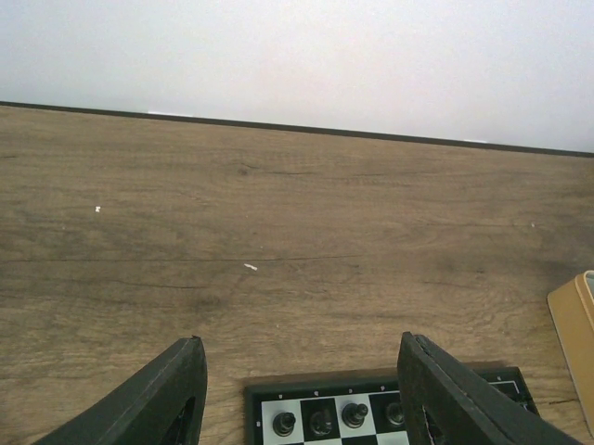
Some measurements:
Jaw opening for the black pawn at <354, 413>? 1.9 cm
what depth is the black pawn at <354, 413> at 30.8 cm
